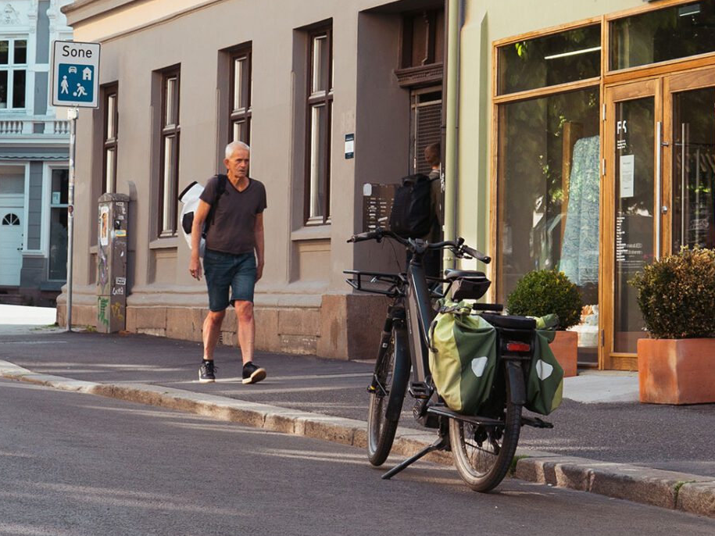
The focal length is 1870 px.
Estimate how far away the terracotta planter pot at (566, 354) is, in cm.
1471.9
